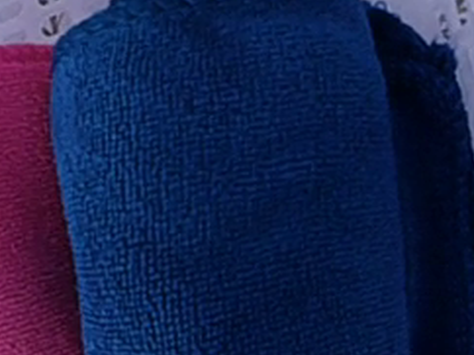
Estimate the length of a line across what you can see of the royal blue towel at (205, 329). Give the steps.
Actual span ~ 5.7 cm
Edges: (84, 342), (408, 308)
Span in the image = sqrt((408 - 84)**2 + (342 - 308)**2) = 326 px
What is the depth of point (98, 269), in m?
0.10
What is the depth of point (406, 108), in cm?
13.4
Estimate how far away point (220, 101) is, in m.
0.10
